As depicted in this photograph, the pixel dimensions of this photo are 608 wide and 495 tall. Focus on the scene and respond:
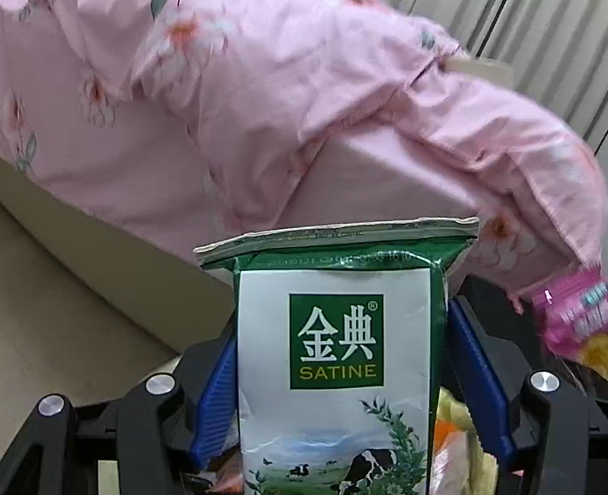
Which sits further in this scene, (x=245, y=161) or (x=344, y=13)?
(x=344, y=13)

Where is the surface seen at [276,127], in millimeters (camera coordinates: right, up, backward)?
(-30, 123, -389)

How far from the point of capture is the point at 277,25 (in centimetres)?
39.3

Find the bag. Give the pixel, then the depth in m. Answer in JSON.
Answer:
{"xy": [588, 330], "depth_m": 0.136}

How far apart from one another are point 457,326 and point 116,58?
49.7 cm

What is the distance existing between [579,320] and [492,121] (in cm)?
35.0

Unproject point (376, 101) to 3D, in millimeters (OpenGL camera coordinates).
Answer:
(86, 176, -441)

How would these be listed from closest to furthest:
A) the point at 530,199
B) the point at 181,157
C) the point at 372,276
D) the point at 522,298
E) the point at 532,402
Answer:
the point at 532,402, the point at 372,276, the point at 530,199, the point at 522,298, the point at 181,157

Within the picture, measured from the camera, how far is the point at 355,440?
94 millimetres

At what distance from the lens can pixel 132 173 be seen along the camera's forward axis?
0.562m

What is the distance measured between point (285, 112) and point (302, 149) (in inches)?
1.97

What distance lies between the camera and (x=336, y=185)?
0.458m

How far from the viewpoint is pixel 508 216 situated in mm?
412

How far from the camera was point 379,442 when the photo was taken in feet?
0.308

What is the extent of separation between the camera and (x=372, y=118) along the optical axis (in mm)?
467

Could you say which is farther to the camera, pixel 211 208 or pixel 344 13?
pixel 211 208

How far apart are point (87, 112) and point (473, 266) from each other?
622 millimetres

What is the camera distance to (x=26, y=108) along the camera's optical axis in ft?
1.995
